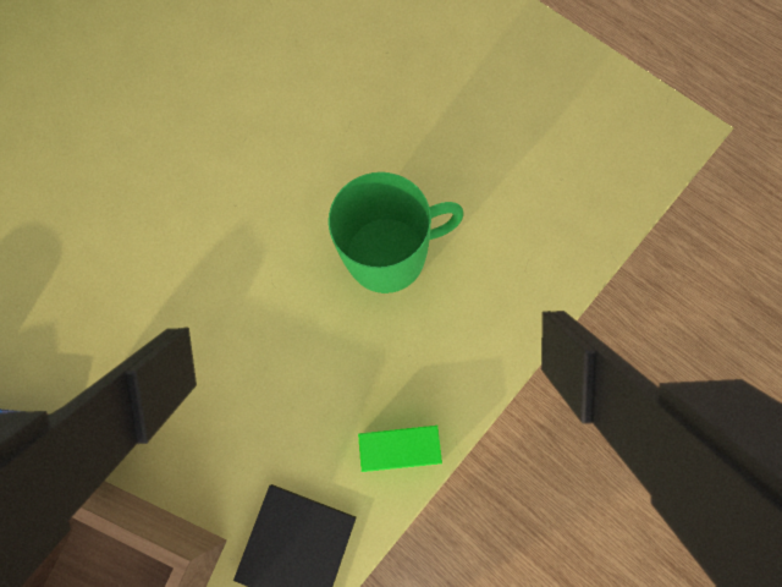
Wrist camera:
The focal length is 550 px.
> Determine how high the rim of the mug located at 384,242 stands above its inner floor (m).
0.093
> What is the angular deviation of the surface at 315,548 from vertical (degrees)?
90
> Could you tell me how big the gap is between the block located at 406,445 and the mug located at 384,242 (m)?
0.127
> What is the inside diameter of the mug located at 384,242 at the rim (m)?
0.083
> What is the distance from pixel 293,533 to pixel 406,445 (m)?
0.125
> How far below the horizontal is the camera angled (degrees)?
75
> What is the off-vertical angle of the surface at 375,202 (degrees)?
2
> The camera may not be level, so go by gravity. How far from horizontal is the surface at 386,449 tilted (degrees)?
0
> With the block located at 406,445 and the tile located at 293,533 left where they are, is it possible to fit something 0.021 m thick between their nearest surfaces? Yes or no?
Yes
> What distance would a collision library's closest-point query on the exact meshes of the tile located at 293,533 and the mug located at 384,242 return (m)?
0.197
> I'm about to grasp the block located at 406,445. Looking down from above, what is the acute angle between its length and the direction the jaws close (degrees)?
3
